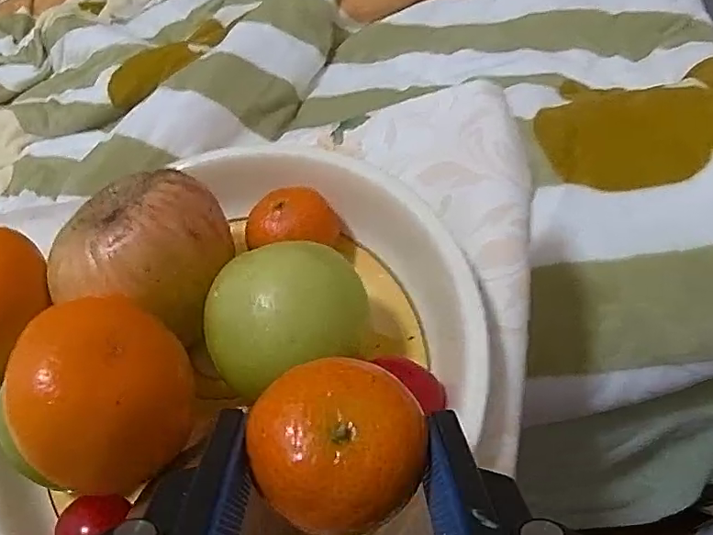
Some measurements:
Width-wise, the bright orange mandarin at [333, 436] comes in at 3.5cm.
